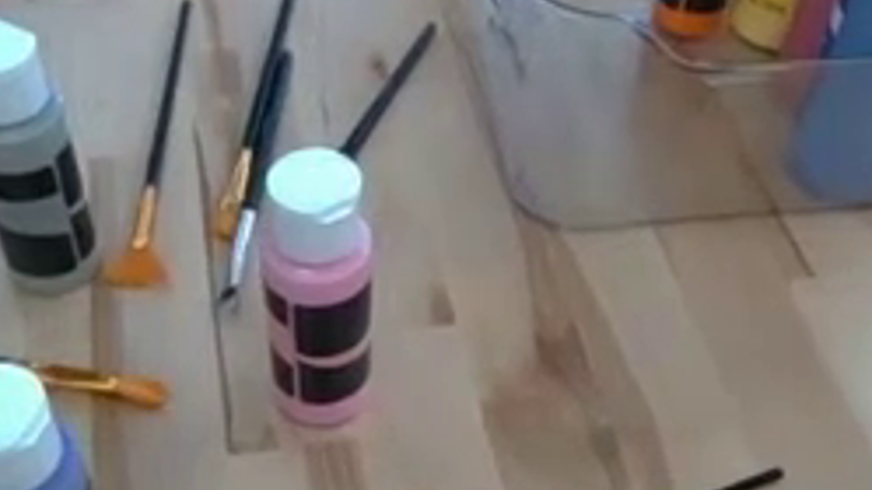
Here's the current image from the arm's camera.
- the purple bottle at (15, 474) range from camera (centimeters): 26.8
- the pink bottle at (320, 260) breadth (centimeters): 3.1
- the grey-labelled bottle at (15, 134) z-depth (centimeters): 36.1
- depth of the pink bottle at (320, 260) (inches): 12.9
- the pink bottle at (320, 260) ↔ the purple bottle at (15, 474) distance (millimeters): 105
